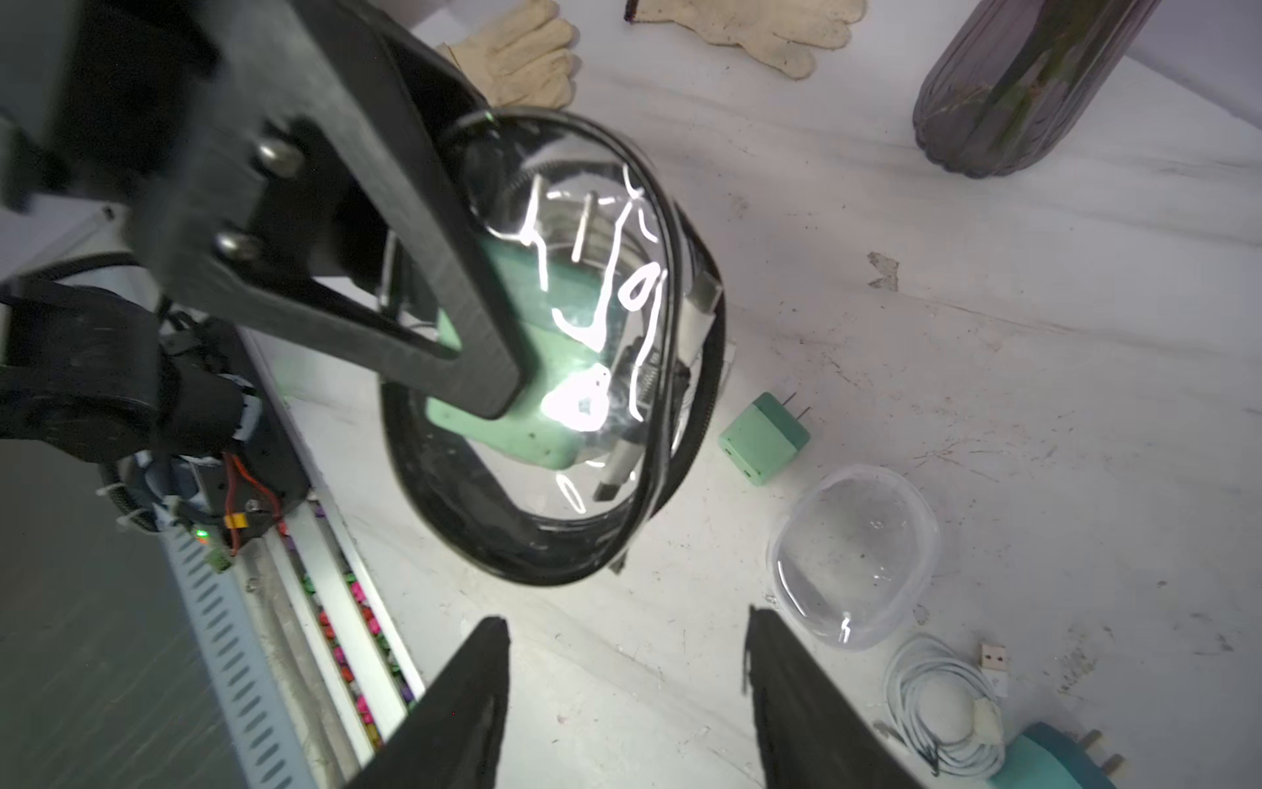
**Question:** If a sideways scanning beam hits the packed charger near (546, 416) after the loose mint-green charger near (763, 441), is it travelling toward the left or right?
**Answer:** left

**Question:** Turn the image a quarter turn counterclockwise. Which of the packed charger near (546, 416) or the light blue charger near (1052, 758) would then be further left?
**Answer:** the packed charger

**Question:** If the light blue charger near (1052, 758) got shoved away from the packed charger near (546, 416), would it move to the right from the camera's view?
**Answer:** yes

**Question:** Moving the center of a region of interest from the loose mint-green charger near (763, 441) over to the light blue charger near (1052, 758), is the horizontal move to the right or left?
**Answer:** right

**Question:** Would it be correct to say the light blue charger near (1052, 758) sits farther from the lens than the packed charger near (546, 416)?
**Answer:** yes

